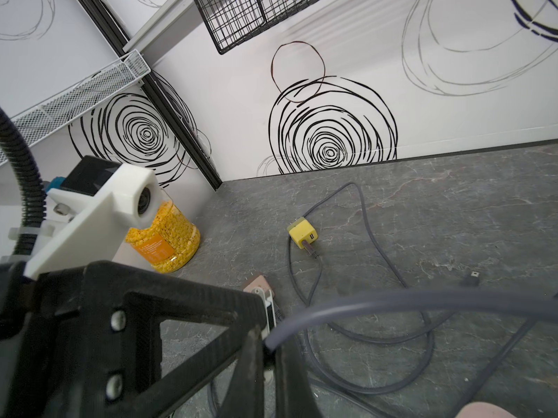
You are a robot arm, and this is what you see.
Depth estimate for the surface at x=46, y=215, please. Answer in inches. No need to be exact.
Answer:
Looks like 5 in.
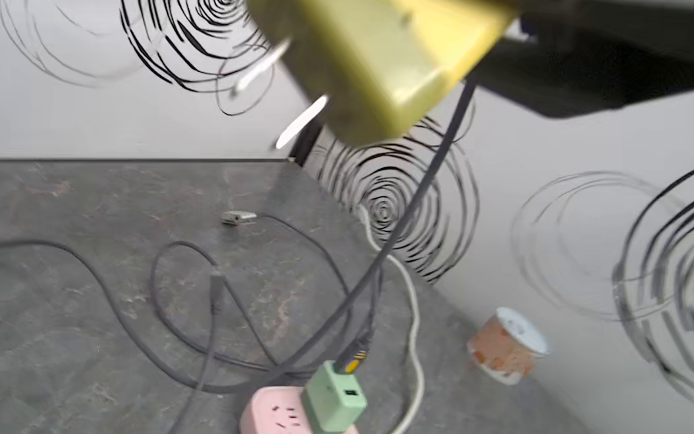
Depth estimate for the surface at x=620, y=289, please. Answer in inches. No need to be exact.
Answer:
Looks like 28 in.
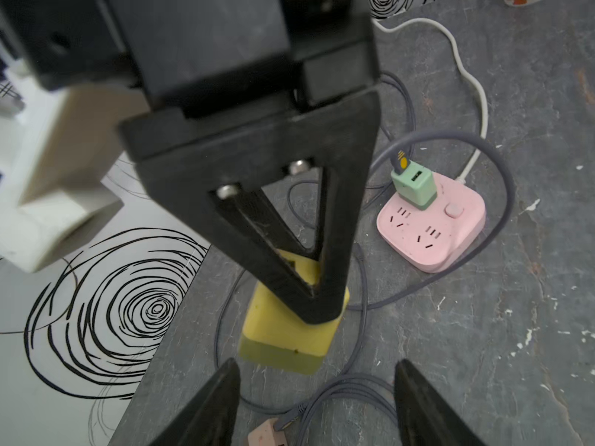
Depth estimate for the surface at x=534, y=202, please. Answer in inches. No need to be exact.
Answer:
Looks like 10 in.
